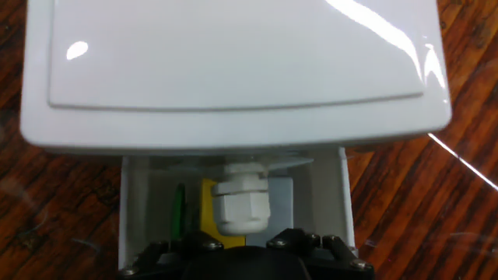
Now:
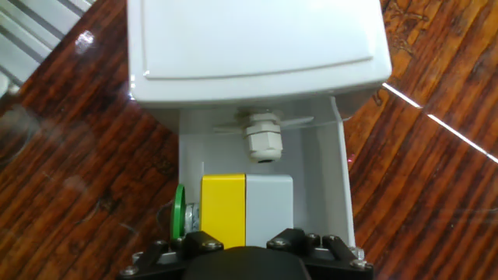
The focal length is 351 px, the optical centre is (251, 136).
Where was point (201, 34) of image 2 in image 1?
[149, 35]
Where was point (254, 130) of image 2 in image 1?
[229, 188]
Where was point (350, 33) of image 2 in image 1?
[392, 51]
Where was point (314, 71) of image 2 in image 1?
[333, 108]
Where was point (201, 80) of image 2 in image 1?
[145, 114]
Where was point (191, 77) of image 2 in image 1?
[129, 108]
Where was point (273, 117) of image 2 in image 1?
[260, 168]
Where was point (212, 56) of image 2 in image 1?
[166, 74]
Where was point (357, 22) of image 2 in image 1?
[403, 33]
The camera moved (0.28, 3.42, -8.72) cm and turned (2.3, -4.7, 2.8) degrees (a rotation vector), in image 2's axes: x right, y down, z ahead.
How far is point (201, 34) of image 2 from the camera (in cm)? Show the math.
In image 1: (149, 35)
Lens distortion: small
Corrected for the turn = (149, 35) rotated by (-2.3, 4.7, -2.8) degrees = (176, 56)
Shift in x = 176 - 201 = -25 px
Pixels from centre = 176 - 251 = -75 px
Depth = (focal length * move right - pixels from centre * move ahead) / shift = (351 * 0.28 - (-75) * (-8.72)) / (-25) = (98.28 - 654) / (-25) = -555.72 / (-25) = 22.2 cm
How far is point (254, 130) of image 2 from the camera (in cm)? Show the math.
In image 1: (229, 188)
Lens distortion: small
Corrected for the turn = (229, 188) rotated by (-2.3, 4.7, -2.8) degrees = (261, 203)
Shift in y = 203 - 130 = 73 px
Pixels from centre = 203 - 136 = 67 px
Depth = (focal length * move down - pixels from centre * move ahead) / shift = (351 * 3.42 - 67 * (-8.72)) / 73 = (1200.42 - (-584.24)) / 73 = 1784.66 / 73 = 24.4 cm
